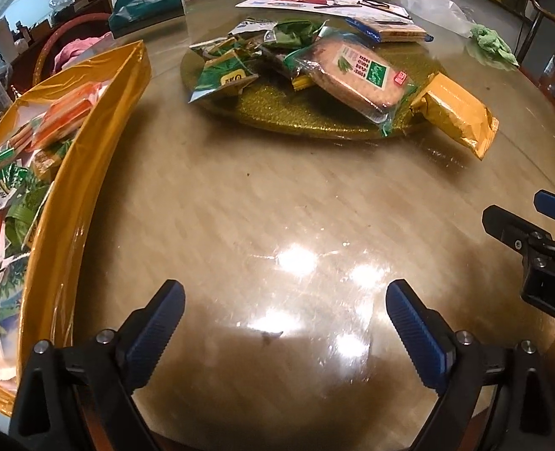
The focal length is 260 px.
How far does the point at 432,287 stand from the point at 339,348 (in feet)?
0.228

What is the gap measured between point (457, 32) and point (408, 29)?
24.1 cm

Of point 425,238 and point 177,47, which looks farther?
point 177,47

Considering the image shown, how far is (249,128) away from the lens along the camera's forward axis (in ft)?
0.678

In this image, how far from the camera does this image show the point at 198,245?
16.0 cm

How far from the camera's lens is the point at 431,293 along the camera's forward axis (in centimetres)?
13.7

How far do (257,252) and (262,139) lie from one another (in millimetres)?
95

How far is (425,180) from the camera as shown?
17.6 cm

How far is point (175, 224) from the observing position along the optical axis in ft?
0.549

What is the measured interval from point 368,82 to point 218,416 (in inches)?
9.17

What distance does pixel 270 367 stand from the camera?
0.125 m

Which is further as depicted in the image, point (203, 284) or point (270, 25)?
point (270, 25)

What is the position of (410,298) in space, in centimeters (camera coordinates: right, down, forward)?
(5.3, 3.0, 9.1)

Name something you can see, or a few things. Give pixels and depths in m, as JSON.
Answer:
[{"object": "round green mat", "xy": [287, 120], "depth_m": 0.182}, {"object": "long yellow box", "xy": [88, 170], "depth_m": 0.125}]

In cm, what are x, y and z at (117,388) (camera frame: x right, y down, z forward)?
(-4.3, 4.4, 4.9)

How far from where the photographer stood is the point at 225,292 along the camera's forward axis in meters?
0.146

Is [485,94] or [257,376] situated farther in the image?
[485,94]

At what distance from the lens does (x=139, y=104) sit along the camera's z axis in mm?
239
